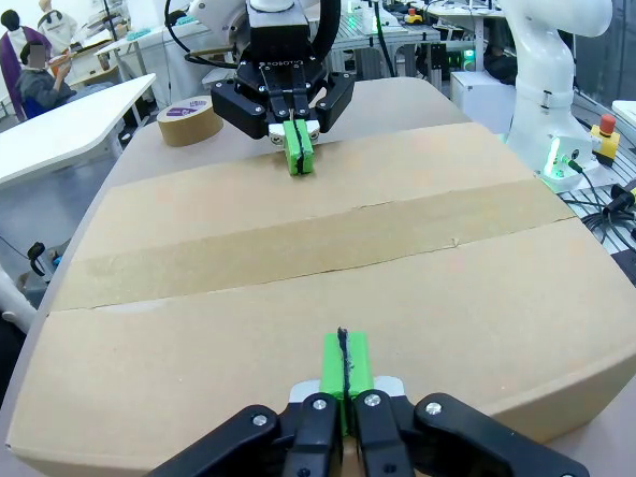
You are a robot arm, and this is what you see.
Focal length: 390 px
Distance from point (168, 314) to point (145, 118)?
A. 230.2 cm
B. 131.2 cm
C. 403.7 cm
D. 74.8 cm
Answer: C
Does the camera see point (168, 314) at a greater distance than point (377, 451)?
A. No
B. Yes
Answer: B
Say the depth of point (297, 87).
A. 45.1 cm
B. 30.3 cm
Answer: B
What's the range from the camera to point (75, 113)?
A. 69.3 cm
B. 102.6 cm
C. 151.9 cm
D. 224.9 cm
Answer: B
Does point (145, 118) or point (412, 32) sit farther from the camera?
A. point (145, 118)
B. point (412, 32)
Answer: A
